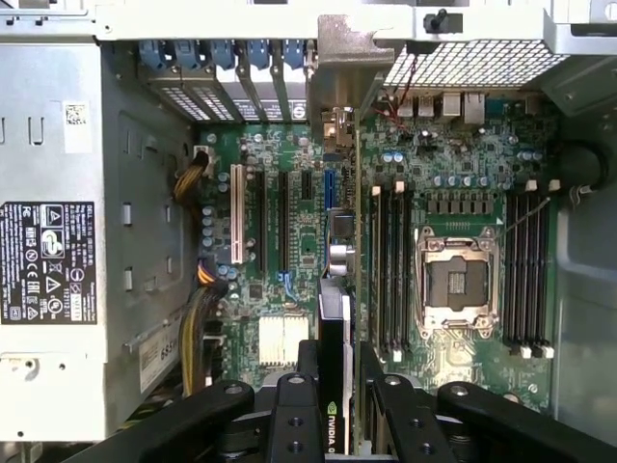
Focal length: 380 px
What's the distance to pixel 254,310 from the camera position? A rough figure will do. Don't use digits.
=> three hundred forty-five millimetres
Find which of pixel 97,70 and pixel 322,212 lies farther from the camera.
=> pixel 322,212
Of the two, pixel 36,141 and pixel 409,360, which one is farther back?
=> pixel 409,360
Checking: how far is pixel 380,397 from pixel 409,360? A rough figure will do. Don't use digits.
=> two hundred fifty-seven millimetres
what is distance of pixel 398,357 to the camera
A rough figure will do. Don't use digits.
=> three hundred thirty-two millimetres
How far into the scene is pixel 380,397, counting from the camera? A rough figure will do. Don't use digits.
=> one hundred eight millimetres
